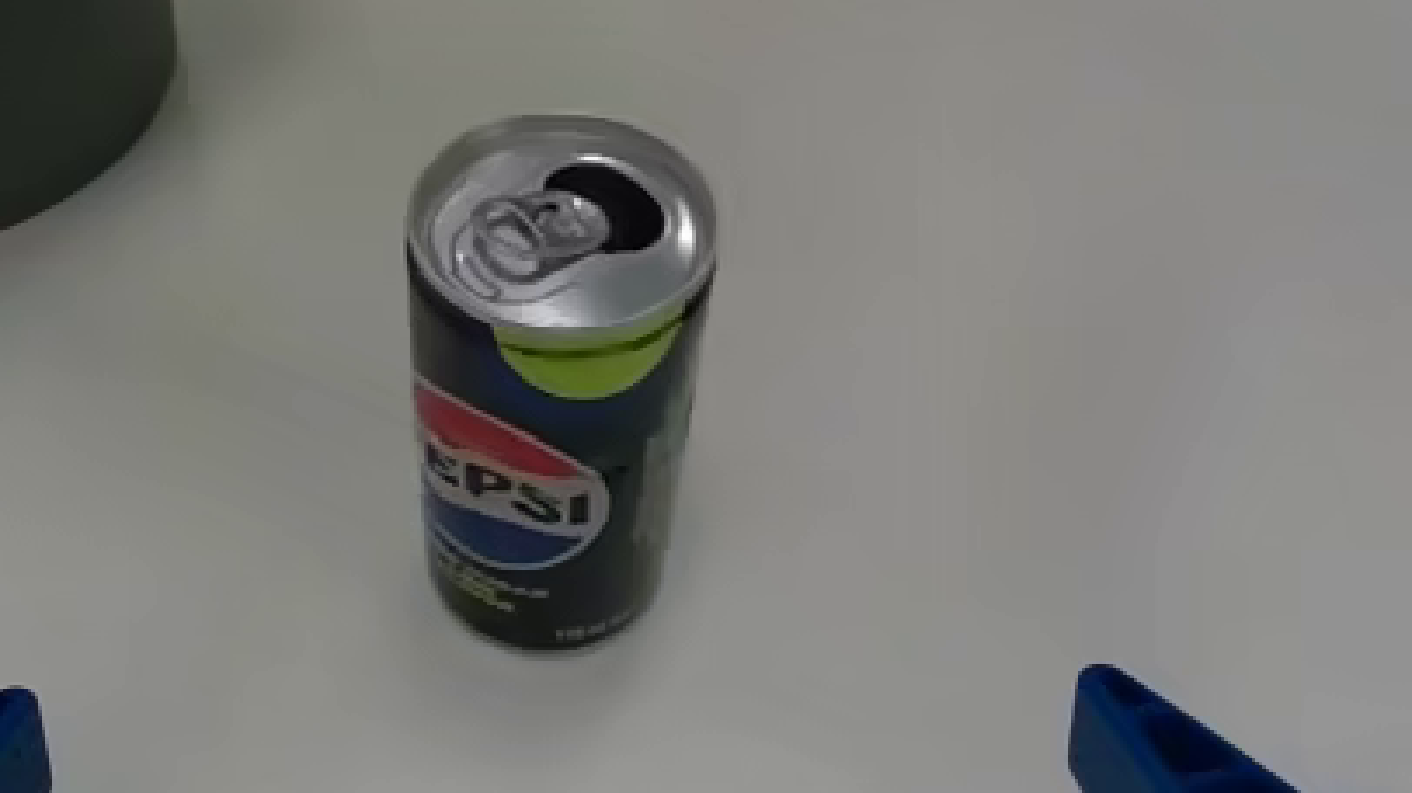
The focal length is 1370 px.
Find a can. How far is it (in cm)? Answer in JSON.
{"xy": [558, 314], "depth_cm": 21.3}
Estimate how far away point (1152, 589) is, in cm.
30.3
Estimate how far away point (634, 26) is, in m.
0.431
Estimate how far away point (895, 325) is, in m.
0.352
